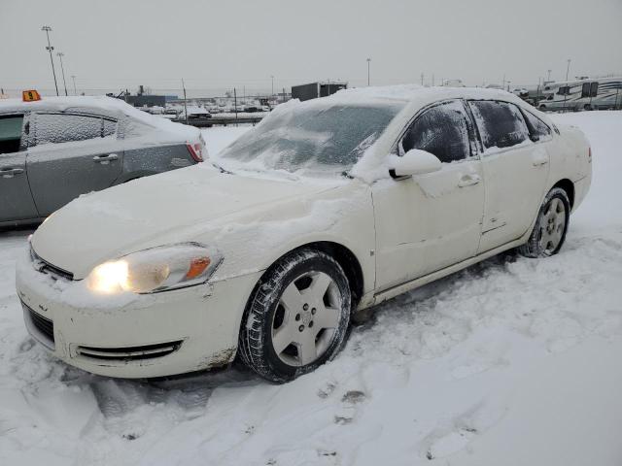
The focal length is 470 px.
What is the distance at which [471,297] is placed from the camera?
333 cm

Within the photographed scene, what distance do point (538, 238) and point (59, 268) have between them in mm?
3571

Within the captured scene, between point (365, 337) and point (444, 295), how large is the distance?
33.6 inches

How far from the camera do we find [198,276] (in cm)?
213

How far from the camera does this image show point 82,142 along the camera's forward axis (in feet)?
16.3

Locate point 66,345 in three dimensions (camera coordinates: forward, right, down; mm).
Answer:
(2174, -1141, 524)

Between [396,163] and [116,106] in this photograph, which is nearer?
[396,163]

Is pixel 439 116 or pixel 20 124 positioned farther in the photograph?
pixel 20 124

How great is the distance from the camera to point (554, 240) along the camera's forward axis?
161 inches

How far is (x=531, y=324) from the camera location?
9.18 feet

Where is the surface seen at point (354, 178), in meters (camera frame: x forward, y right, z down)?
(2.73, 0.25, -0.32)

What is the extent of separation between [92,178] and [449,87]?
3643mm

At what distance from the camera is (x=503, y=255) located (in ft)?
13.8

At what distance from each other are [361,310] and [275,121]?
169 cm

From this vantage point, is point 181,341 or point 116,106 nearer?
point 181,341

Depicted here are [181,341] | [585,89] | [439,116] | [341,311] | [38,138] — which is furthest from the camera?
[585,89]

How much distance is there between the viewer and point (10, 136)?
193 inches

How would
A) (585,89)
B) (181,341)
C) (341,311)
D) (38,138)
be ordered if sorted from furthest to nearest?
(585,89)
(38,138)
(341,311)
(181,341)

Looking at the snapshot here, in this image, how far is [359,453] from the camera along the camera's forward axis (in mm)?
1956

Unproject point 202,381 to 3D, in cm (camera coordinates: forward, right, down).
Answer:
(261, -61, 83)

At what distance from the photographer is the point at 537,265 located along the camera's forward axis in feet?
12.2

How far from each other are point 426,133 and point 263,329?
1.70 meters

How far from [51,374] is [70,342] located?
61 centimetres
